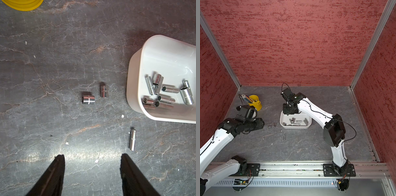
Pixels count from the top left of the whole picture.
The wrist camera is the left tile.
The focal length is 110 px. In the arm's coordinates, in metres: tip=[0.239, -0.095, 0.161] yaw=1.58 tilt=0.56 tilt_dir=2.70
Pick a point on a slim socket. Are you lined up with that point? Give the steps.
Slim socket: pixel (132, 139)
Going straight down, the gripper lands at: (74, 124)
Gap right in the image ~ 0.145 m
Gap up in the image ~ -0.044 m
Image right, in the arm's axes = (cos(yaw), sin(yaw)) = (cos(1.58), sin(1.58)) = (-0.009, 1.000)
Image up, in the arm's axes = (-sin(yaw), cos(yaw)) = (-1.000, -0.009)
Move = gap right * image right + gap up * image up = 0.145 * (-0.009, 1.000) + (-0.044) * (-1.000, -0.009) = (0.043, 0.145) m
Target = tip + move = (0.239, -0.095) + (0.043, 0.145) = (0.282, 0.050) m
Distance to move = sqrt(0.043**2 + 0.145**2) = 0.151 m
Lined up (within 0.02 m)? 0.151 >= 0.02, so no
